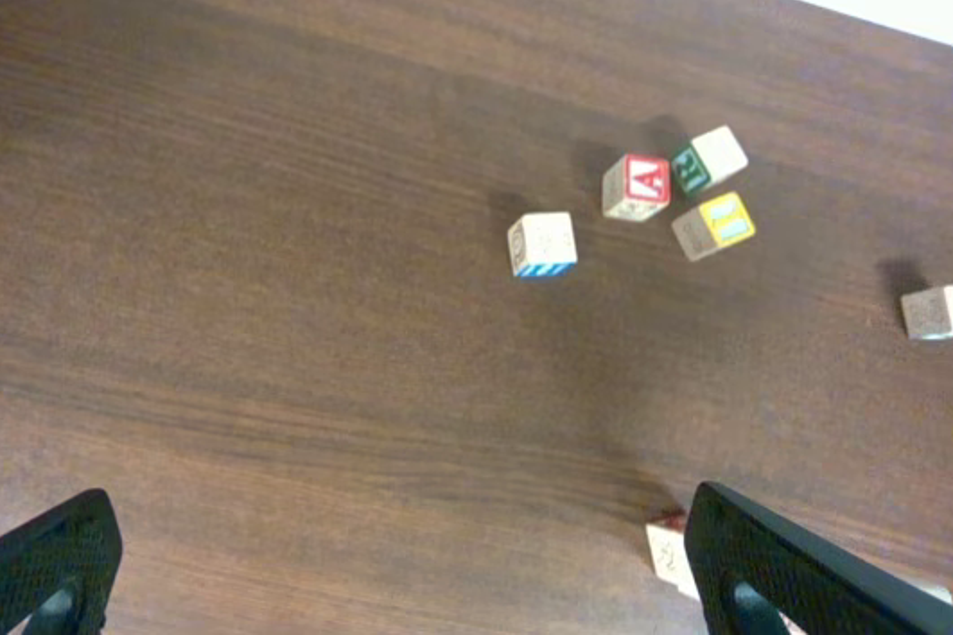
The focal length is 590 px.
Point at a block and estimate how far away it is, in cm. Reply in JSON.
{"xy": [542, 250], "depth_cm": 34.3}
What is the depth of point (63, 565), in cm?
7.9
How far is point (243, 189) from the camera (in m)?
0.356
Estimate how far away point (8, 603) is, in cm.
6.9
